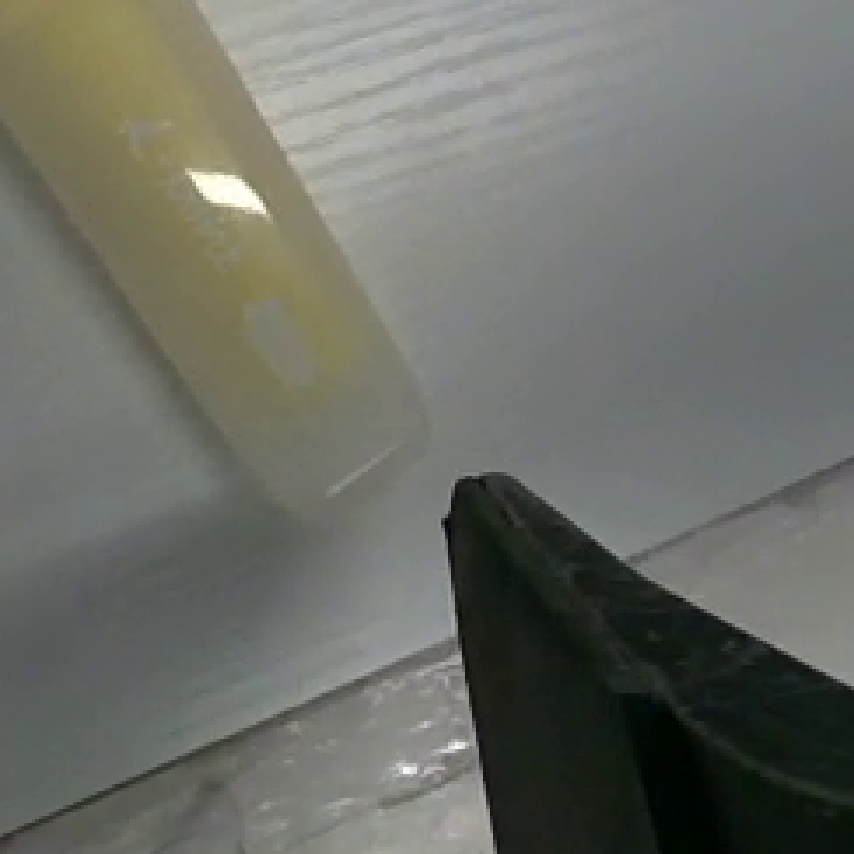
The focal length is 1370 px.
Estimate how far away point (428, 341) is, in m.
0.178
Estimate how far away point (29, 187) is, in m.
0.152
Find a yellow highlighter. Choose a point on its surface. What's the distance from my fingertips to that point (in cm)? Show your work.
Where the fingertips would meet: pixel (197, 498), depth ≈ 14.9 cm
Yellow highlighter: pixel (155, 120), depth ≈ 15.0 cm
Forward = object depth - fingertip depth = 15.0 - 14.9 = 0.1 cm
Right of the fingertips ≈ -0.5 cm
Down from the fingertips ≈ -4.1 cm
Total distance = √(forward² + right² + down²) = √(0.1² + (-0.5)² + (-4.1)²) = 4.1 cm
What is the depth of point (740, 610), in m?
0.218
